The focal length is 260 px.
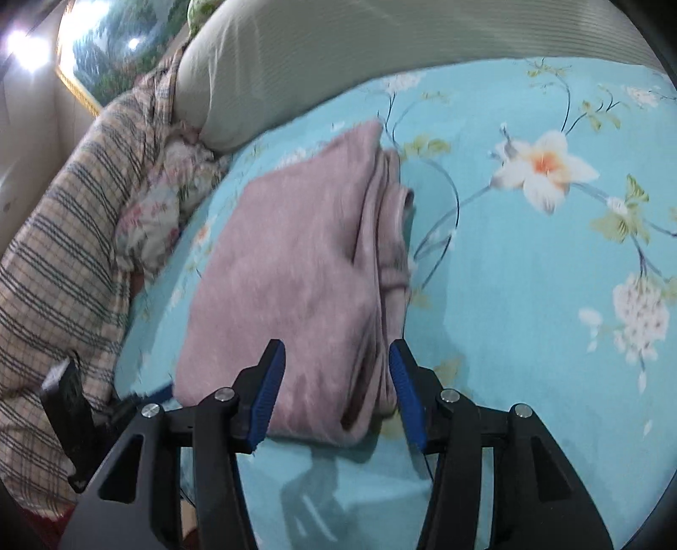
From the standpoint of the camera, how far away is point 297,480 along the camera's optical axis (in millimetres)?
144

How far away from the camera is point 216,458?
0.161 ft

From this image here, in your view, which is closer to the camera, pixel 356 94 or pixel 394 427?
pixel 394 427

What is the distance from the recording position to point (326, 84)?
38.7cm

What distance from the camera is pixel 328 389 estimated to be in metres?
0.122

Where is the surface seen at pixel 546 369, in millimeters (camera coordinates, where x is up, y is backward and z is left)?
(-46, -98, -110)

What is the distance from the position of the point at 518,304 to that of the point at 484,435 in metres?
0.095

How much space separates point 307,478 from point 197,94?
73.4cm

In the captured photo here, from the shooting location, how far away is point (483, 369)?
0.122m

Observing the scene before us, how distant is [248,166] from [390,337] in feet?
1.578

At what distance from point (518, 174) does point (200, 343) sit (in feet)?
1.028

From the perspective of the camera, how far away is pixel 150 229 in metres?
0.516

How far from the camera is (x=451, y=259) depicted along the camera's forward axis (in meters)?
0.171

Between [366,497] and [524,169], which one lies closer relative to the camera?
[366,497]

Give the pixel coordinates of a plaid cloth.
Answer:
(55, 262)

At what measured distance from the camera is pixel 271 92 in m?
0.418

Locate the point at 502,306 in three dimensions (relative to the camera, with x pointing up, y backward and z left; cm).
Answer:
(-1.4, -13.3, -9.9)

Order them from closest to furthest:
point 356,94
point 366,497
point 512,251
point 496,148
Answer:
point 366,497 < point 512,251 < point 496,148 < point 356,94
